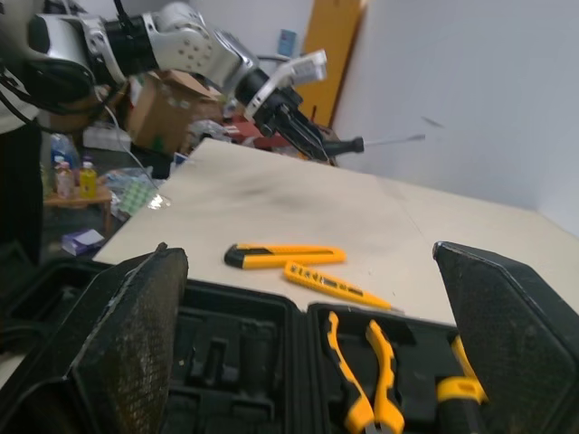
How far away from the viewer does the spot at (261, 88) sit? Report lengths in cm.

41.6 cm

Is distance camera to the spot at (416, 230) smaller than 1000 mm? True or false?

true

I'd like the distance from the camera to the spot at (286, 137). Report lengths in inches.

16.9 in

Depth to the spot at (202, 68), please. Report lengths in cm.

41.1 cm

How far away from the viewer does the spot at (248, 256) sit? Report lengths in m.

0.354 m

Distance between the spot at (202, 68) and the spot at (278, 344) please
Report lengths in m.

0.324 m

